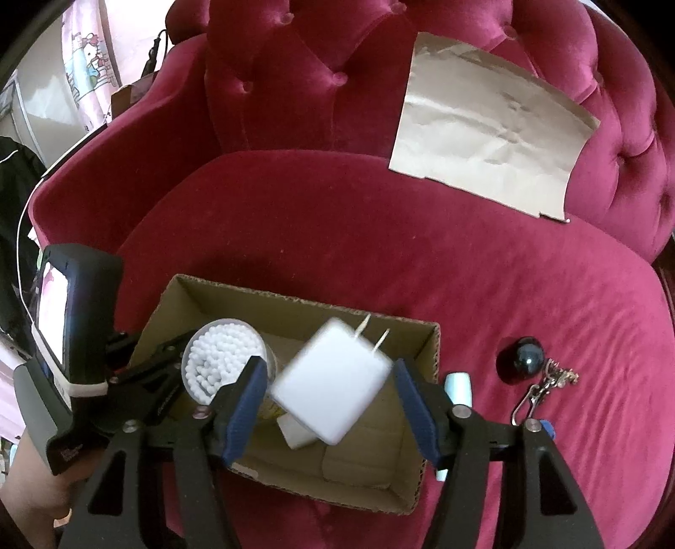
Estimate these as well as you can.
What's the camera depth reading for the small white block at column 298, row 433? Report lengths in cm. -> 15.5 centimetres
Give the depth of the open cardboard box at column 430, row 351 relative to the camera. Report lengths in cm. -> 15.4 centimetres
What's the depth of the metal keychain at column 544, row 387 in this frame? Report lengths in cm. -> 17.1 centimetres
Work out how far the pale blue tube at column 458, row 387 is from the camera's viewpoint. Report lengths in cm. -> 17.5 centimetres
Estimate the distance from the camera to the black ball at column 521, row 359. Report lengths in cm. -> 16.4 centimetres
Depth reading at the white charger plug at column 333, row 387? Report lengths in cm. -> 10.3 centimetres
